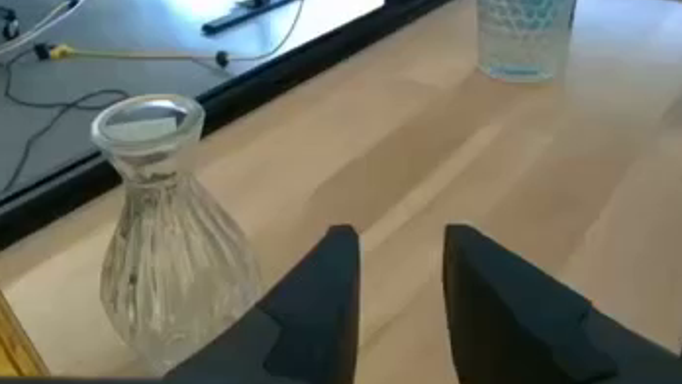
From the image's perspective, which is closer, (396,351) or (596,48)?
(396,351)

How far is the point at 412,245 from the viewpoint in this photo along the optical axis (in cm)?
32.6

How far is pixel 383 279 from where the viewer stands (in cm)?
30.6

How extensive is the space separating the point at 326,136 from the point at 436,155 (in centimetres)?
7.4

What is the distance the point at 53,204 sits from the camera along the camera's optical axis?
0.354 metres

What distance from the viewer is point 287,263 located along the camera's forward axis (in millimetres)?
318

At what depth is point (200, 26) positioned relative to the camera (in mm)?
2869

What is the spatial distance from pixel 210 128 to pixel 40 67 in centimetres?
245.0

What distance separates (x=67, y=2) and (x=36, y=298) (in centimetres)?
334.8

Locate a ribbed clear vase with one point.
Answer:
[171, 236]

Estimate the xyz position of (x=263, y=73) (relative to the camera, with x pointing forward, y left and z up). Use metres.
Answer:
(0.460, 0.057, 0.087)

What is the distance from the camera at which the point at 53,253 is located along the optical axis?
1.087 feet

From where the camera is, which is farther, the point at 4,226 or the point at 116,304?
the point at 4,226

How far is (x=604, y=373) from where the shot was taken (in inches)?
2.40

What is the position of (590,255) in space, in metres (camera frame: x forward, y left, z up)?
(0.313, -0.122, -0.031)

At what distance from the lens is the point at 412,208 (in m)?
0.351

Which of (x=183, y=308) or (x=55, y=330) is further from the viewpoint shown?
(x=55, y=330)

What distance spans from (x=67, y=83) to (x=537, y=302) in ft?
8.547
